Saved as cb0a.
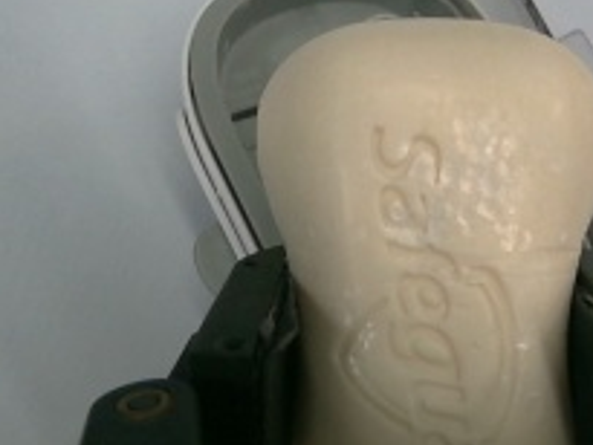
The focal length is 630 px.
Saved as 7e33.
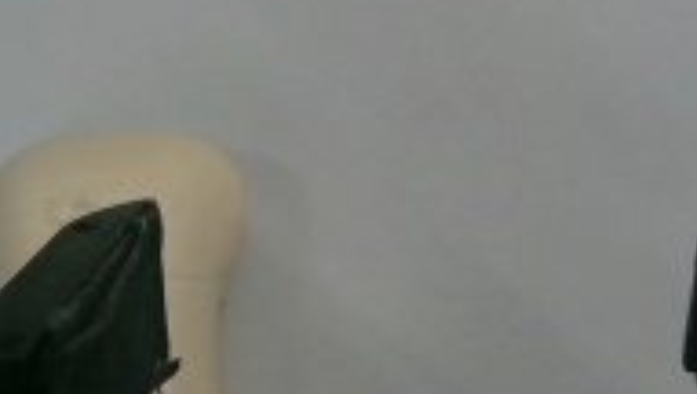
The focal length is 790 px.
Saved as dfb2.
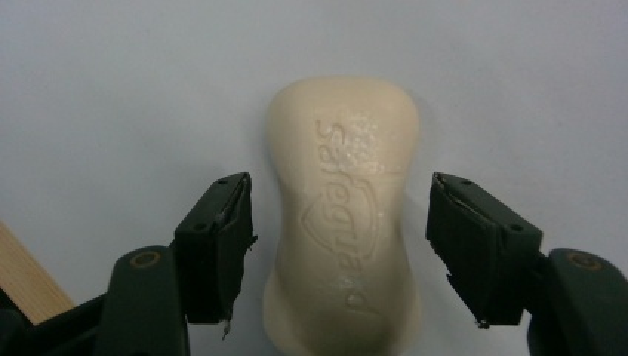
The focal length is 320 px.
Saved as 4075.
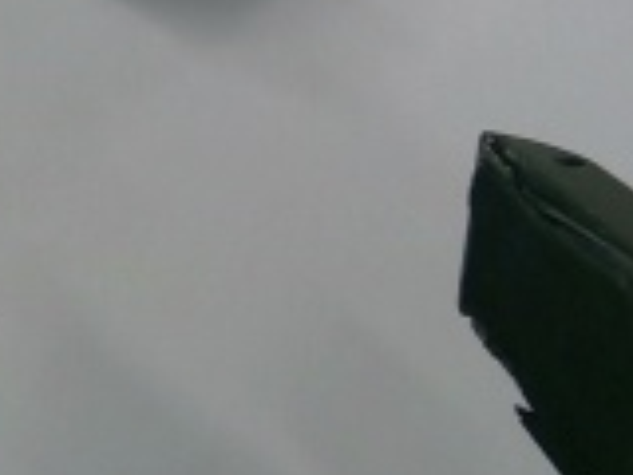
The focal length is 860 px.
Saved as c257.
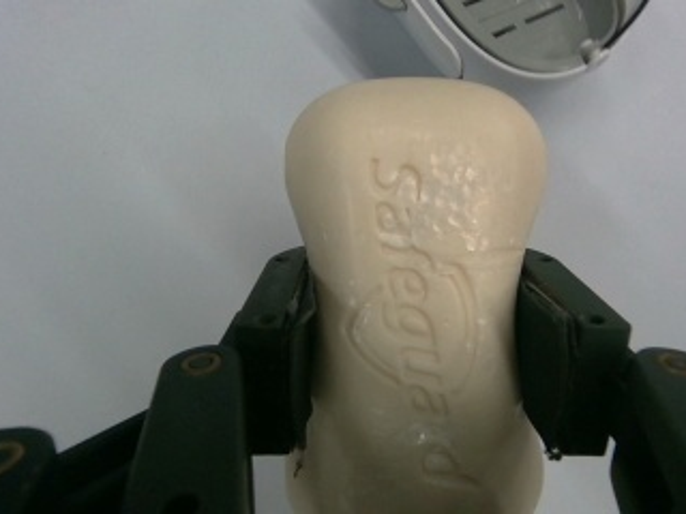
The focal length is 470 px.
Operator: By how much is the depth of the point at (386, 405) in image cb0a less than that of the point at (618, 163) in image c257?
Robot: 12.7 cm
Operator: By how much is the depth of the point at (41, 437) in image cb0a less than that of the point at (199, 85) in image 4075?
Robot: 2.8 cm
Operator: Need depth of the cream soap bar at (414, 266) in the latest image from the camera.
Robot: 7.9 cm
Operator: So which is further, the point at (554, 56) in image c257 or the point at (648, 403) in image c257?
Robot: the point at (554, 56) in image c257
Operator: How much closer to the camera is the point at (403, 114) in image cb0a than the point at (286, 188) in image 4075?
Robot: 12.7 cm
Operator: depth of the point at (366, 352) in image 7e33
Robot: 17.0 cm
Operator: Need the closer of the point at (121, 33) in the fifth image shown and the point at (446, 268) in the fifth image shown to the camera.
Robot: the point at (446, 268) in the fifth image shown
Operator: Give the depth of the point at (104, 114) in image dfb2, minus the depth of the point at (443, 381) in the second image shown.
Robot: -4.1 cm
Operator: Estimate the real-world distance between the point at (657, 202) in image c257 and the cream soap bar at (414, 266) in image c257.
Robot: 18.1 cm
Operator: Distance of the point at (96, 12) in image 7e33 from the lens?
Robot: 19.2 cm
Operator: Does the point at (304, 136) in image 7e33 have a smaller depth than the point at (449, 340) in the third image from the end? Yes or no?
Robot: no
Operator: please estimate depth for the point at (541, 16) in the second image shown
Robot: 20.0 cm
